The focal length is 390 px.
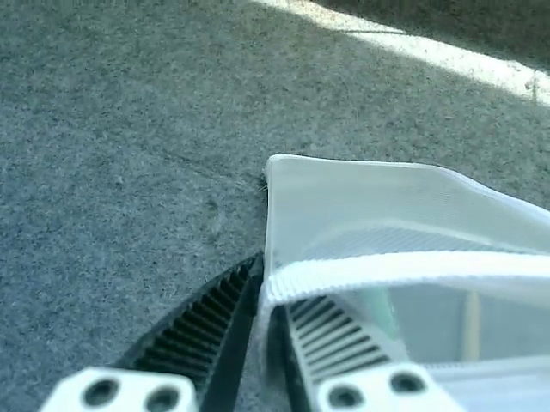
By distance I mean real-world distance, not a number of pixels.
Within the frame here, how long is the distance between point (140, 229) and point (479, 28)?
342 millimetres

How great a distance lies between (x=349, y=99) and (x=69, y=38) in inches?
9.78

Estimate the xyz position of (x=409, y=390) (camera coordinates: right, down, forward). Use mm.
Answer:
(25, 35, 73)

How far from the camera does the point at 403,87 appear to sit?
328 millimetres

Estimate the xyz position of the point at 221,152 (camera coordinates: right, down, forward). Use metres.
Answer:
(-0.042, -0.042, 0.304)

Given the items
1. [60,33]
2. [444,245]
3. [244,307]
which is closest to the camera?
[244,307]

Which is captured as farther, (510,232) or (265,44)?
(265,44)

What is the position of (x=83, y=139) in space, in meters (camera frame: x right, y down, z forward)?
(-0.150, -0.052, 0.305)

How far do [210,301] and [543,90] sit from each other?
1.167ft

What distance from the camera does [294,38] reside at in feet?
1.13

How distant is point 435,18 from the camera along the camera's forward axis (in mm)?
355

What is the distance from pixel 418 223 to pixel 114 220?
0.22 metres

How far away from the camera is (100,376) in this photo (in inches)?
2.90

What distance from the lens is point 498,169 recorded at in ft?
1.00

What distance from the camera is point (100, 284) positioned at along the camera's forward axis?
0.27 m

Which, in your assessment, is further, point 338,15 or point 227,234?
point 338,15

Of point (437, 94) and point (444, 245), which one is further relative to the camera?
point (437, 94)

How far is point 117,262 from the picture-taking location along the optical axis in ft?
0.89

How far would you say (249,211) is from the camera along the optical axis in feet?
0.94

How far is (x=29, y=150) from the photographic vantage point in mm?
301

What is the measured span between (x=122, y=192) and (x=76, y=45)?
0.486ft

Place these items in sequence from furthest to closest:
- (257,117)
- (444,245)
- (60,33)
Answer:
1. (60,33)
2. (257,117)
3. (444,245)

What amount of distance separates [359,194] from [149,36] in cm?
23.1
